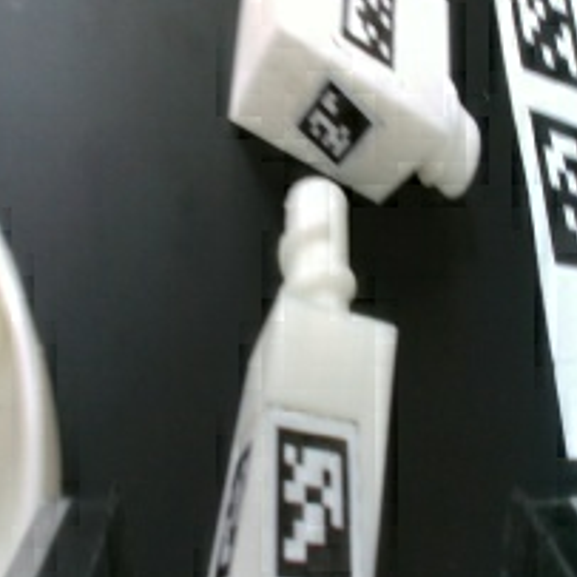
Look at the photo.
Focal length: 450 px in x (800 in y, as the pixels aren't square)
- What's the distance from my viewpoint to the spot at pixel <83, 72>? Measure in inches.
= 6.0
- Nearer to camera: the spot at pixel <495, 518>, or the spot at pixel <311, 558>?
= spot at pixel <311, 558>
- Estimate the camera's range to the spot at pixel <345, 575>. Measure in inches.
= 4.3
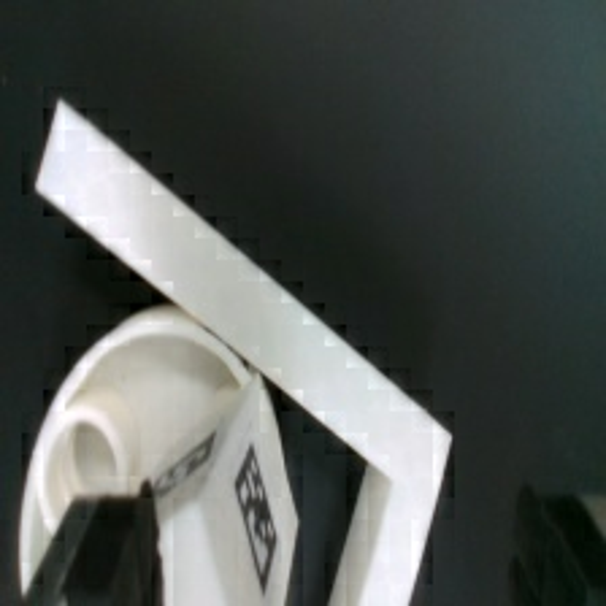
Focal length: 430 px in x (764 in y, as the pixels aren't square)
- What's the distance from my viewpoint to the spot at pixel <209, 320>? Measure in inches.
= 6.4
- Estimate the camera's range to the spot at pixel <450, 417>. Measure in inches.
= 8.3
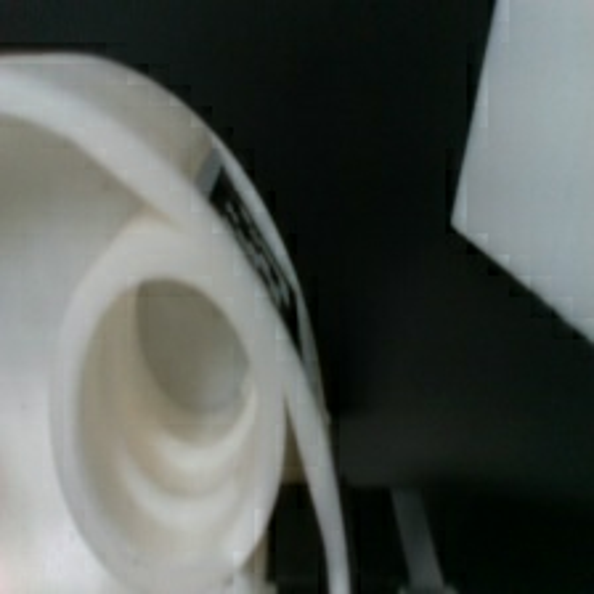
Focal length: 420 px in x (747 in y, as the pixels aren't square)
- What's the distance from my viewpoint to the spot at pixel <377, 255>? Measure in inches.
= 3.5
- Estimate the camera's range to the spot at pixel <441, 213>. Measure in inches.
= 3.5
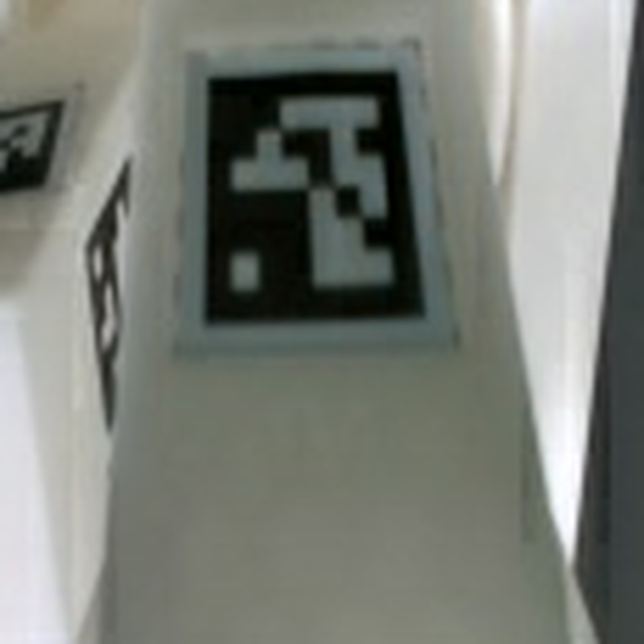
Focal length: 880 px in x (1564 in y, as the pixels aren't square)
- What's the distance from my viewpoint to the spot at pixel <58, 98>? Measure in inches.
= 5.8
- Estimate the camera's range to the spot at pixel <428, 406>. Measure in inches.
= 3.0
